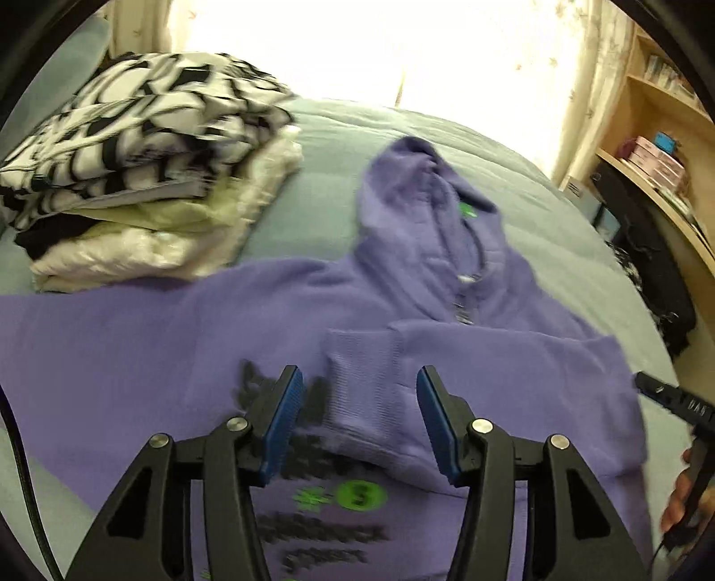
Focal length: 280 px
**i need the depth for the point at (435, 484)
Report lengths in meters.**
0.136 m

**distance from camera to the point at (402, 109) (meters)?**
0.810 m

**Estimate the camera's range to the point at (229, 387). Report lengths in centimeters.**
14.8 cm

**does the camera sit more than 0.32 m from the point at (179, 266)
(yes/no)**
no

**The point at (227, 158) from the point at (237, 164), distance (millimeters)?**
35 mm

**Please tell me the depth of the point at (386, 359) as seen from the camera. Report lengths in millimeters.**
185 mm

